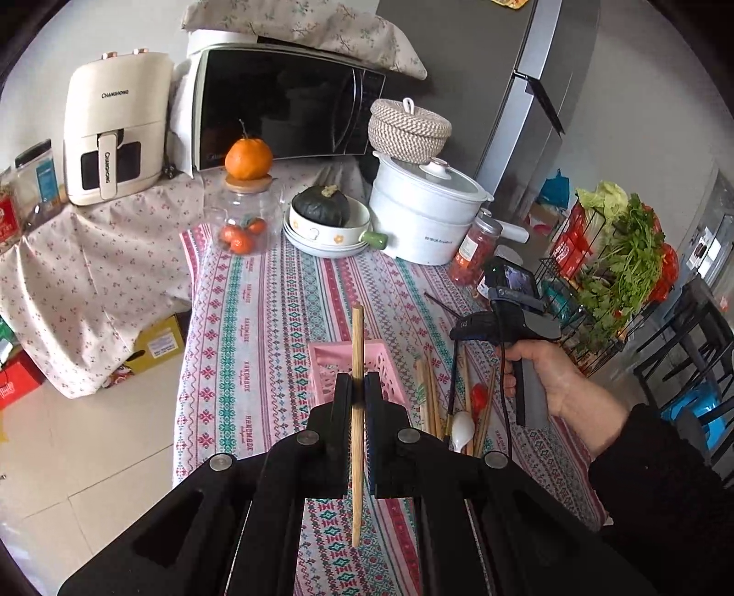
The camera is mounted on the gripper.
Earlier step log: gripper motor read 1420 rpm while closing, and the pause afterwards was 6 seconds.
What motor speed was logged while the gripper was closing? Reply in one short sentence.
The motor speed was logged as 1420 rpm.
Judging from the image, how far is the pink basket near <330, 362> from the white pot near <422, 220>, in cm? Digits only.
33.6
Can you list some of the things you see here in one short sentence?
I see an air fryer, a microwave, a white pot, a pink basket, some utensils, jars and leafy vegetables.
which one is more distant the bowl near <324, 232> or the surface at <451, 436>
bowl near <324, 232>
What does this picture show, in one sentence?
A gripper holds a thin stick above a table with a patterned cloth in a kitchen area, while a person's hand holds another handheld device nearby.
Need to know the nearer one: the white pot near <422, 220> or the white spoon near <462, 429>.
white spoon
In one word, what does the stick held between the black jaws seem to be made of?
Wood
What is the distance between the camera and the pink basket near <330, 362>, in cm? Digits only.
27.5
